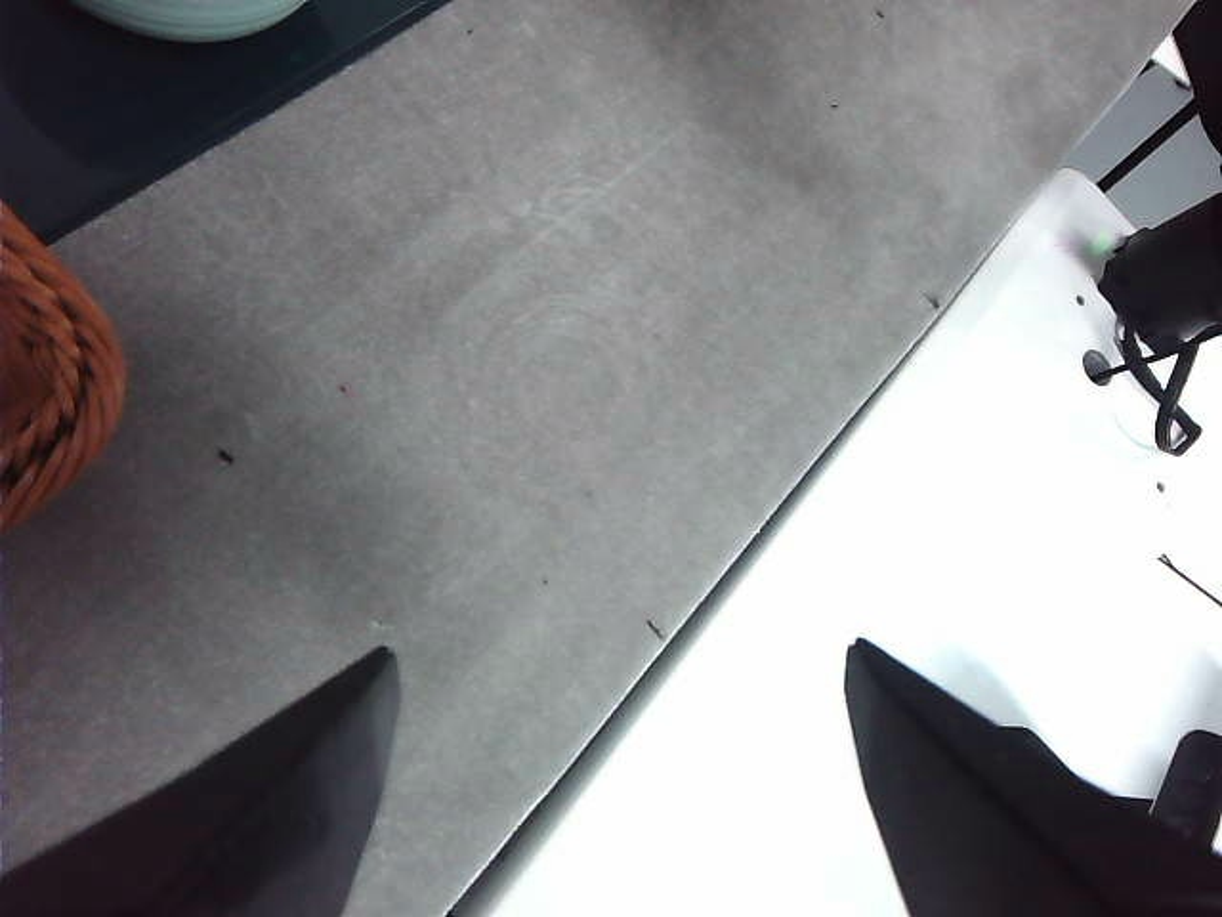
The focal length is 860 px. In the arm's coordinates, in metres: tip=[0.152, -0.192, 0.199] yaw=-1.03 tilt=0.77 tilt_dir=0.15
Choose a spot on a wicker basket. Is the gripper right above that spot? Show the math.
Wicker basket: at (62, 362)
Where the gripper would land: (437, 722)
Error right in the picture: about -0.106 m
Error up in the picture: about 0.079 m
Picture right, in the arm's axes = (cos(yaw), sin(yaw)) = (cos(-1.03), sin(-1.03)) = (0.515, -0.857)
Picture up, in the arm's axes = (-sin(yaw), cos(yaw)) = (0.857, 0.515)
Move = error right * picture right + error up * picture up = -0.106 * (0.515, -0.857) + 0.079 * (0.857, 0.515) = (0.013, 0.132) m
Goal = tip + move = (0.152, -0.192) + (0.013, 0.132) = (0.165, -0.060) m
Distance to move = sqrt(0.013^2 + 0.132^2) = 0.133 m
Lined up (within 0.02 m)? 0.133 >= 0.02, so no
